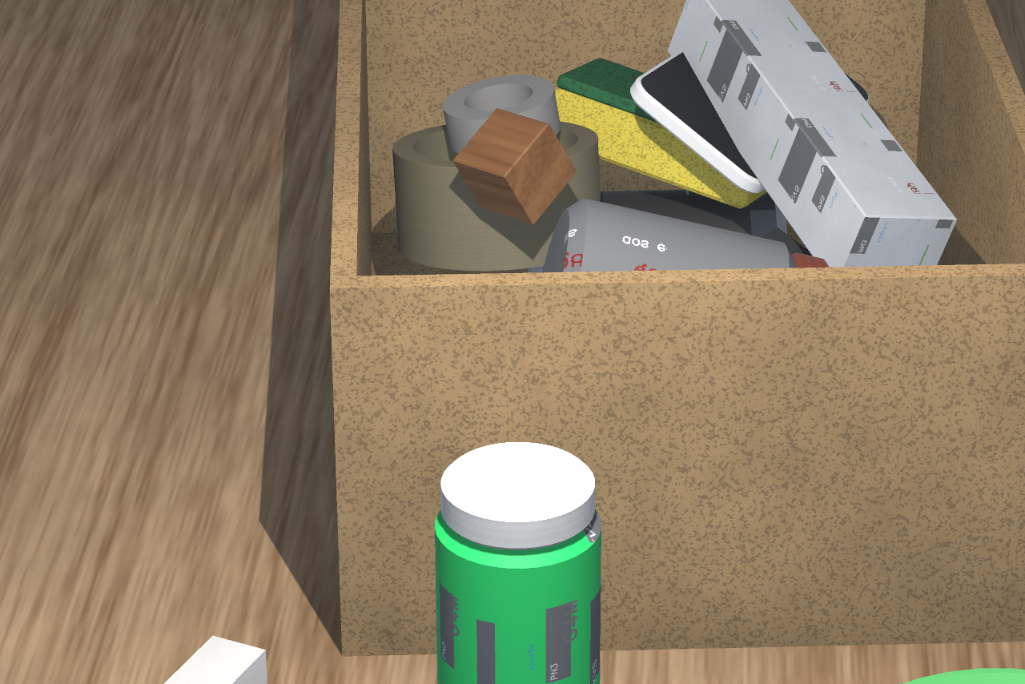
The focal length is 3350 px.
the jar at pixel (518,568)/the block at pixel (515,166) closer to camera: the jar
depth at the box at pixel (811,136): 4.8 feet
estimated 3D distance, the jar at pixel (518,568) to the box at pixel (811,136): 1.1 feet
